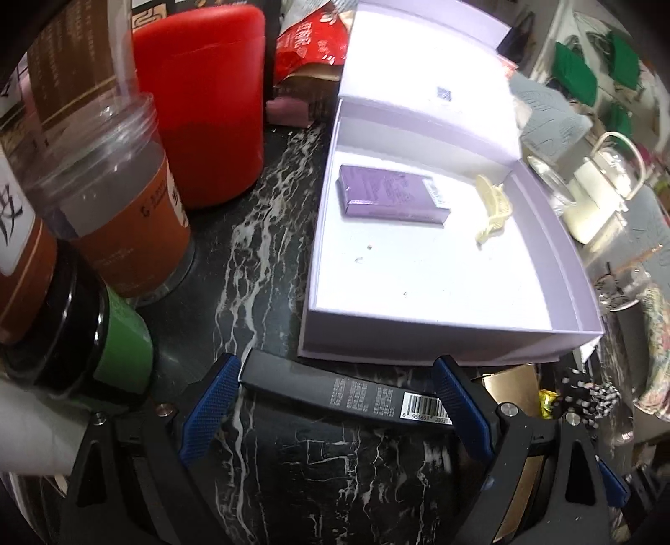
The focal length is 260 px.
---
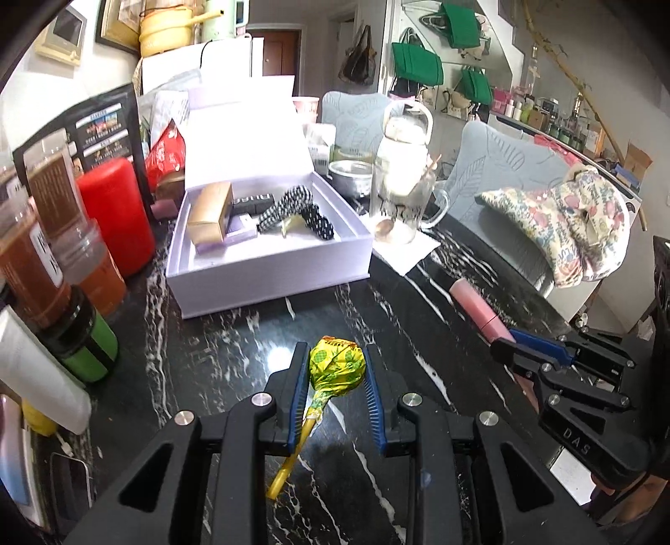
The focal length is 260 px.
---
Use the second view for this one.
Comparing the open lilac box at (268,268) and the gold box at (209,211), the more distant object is the gold box.
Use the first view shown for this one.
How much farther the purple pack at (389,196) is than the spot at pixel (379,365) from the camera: 4.8 cm.
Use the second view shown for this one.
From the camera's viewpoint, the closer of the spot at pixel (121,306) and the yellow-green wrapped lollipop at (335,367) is the yellow-green wrapped lollipop at (335,367).
